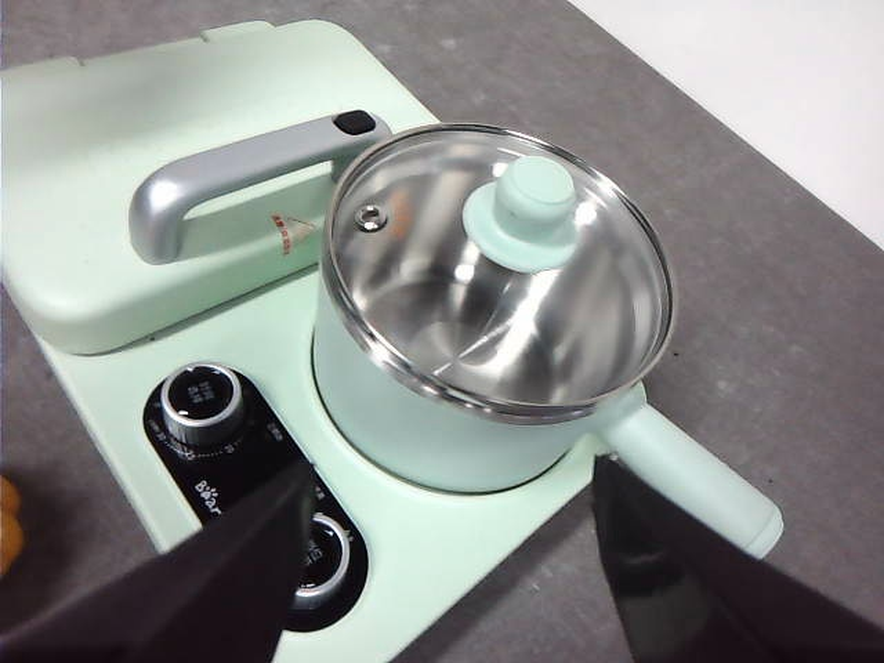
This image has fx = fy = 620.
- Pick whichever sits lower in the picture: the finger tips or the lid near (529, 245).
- the finger tips
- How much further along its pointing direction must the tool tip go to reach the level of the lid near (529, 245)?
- approx. 13.7 centimeters
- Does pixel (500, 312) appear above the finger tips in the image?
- yes
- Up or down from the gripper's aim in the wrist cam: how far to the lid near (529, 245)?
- up by 1.4 centimeters
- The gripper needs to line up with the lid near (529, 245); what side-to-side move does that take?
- right by 3.0 centimeters
